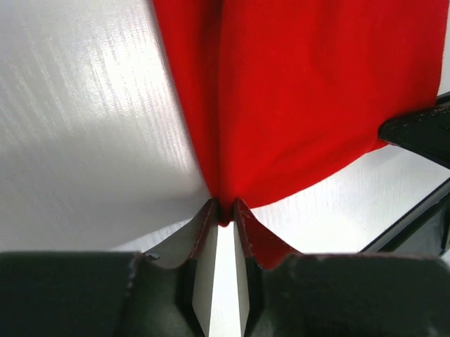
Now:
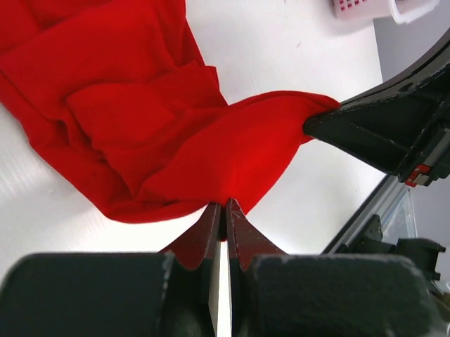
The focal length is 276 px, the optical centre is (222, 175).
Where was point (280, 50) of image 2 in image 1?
out of view
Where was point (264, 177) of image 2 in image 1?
moved
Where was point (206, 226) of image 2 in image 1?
on the gripper
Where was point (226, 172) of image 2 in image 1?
moved
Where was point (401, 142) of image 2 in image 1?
out of view
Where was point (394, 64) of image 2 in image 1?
out of view
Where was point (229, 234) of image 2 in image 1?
on the gripper
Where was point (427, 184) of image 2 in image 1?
out of view
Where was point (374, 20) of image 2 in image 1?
out of view
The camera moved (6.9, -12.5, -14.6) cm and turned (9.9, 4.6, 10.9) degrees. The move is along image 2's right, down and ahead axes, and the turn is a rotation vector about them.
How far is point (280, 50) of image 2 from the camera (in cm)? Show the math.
Same point in image 1: out of view, so can't triangulate
Depth ~ 40.4 cm
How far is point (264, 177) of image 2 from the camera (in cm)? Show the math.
Same point in image 1: it moved, so can't triangulate
Depth ~ 19.4 cm
